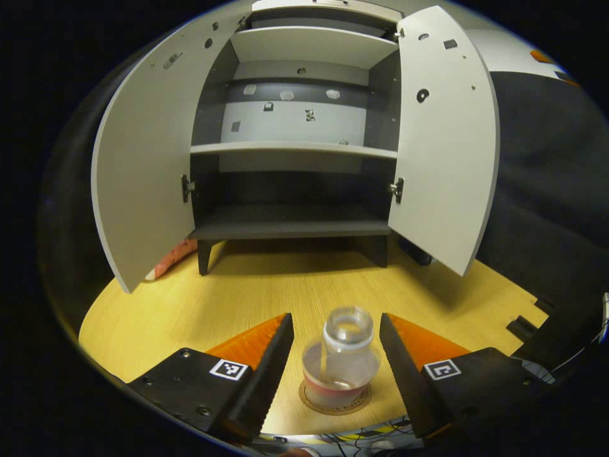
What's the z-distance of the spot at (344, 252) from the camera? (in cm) Maybe 52.7 cm.
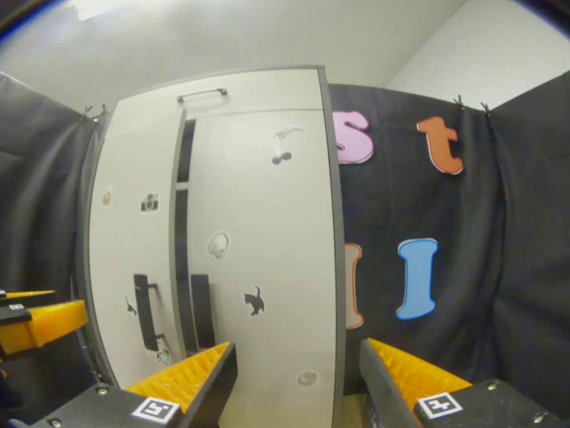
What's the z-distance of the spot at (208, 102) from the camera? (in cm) Maybe 48.0 cm.
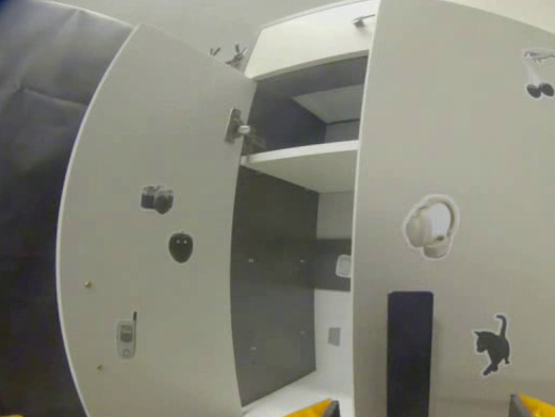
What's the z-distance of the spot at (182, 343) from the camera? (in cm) Maybe 42.9 cm.
